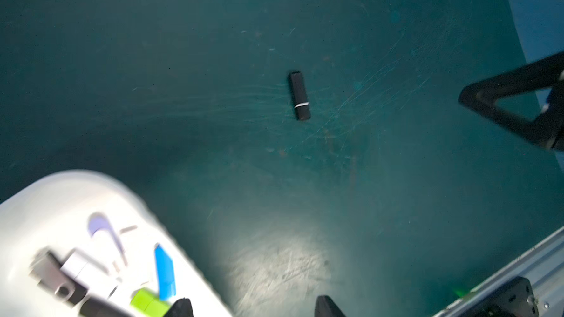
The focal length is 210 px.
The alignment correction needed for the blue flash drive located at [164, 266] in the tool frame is 10 centimetres to the left and 10 centimetres down.
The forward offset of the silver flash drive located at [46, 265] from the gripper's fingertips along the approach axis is 9 centimetres.
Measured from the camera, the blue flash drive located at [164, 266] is 23 centimetres away.
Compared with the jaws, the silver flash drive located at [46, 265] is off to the left.
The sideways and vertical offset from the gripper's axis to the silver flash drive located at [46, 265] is 21 centimetres to the left and 8 centimetres down.
